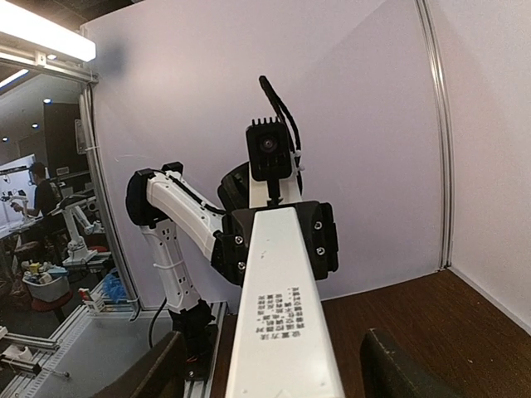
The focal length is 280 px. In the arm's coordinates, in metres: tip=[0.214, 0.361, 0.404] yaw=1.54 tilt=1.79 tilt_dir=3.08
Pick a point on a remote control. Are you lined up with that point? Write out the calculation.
Remote control: at (282, 323)
Where the gripper would land, going straight down: (273, 347)
Offset right in the image ≈ 0.005 m
Offset up in the image ≈ -0.009 m (measured in the arm's xy plane; from this camera angle, the point appears above the landing spot)
Image right, in the arm's axes = (cos(yaw), sin(yaw)) = (cos(1.54), sin(1.54)) = (0.031, 1.000)
Image up, in the arm's axes = (-sin(yaw), cos(yaw)) = (-1.000, 0.031)
Move = offset right × image right + offset up × image up = 0.005 × (0.031, 1.000) + (-0.009) × (-1.000, 0.031) = (0.009, 0.005) m
Goal = tip + move = (0.214, 0.361) + (0.009, 0.005) = (0.223, 0.366) m
Length of the move = √(0.009² + 0.005²) = 0.010 m
Lined up (within 0.02 m)? 0.010 < 0.02, so yes
